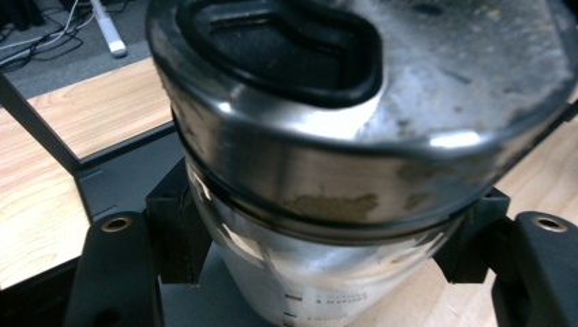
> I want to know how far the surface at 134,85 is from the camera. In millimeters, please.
278 mm
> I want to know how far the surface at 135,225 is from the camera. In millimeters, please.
72 mm
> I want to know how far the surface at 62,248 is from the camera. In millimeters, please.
177 mm
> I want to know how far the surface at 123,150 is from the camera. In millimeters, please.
222 mm
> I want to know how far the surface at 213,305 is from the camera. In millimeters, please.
161 mm
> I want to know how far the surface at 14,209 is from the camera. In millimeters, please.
193 mm
